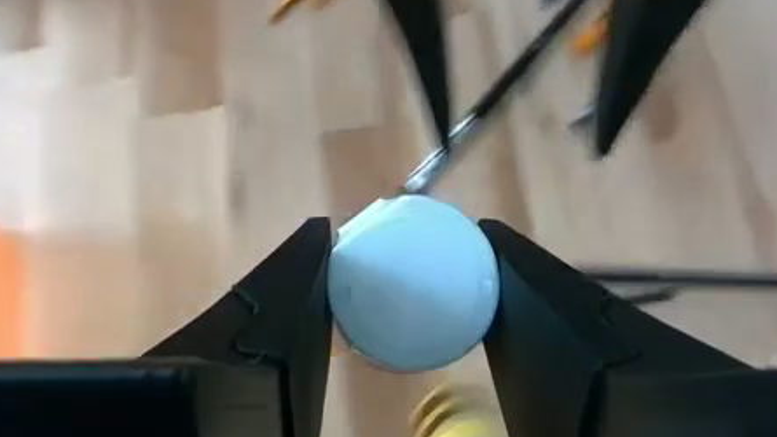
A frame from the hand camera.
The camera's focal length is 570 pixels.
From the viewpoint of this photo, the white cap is 0.088 meters away.
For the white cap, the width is 0.027 meters.
